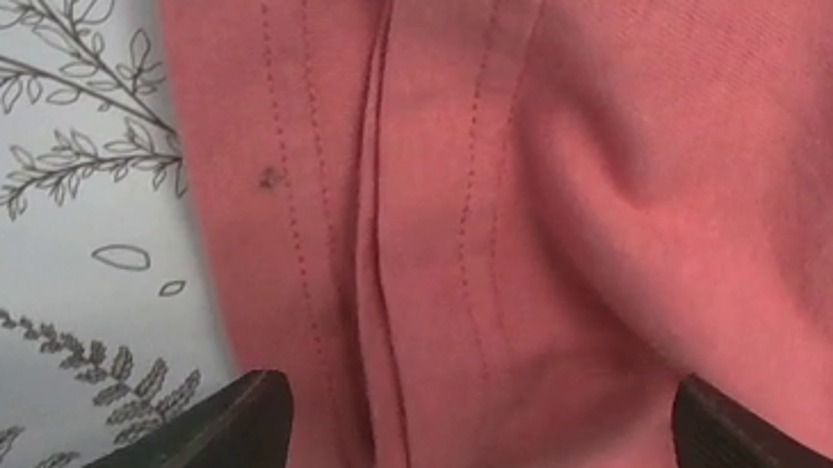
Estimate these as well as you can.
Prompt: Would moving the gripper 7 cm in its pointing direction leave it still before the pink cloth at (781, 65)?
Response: Nope.

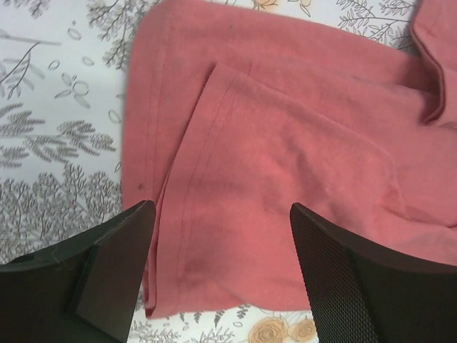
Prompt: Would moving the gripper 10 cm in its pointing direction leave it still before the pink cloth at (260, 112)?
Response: Nope.

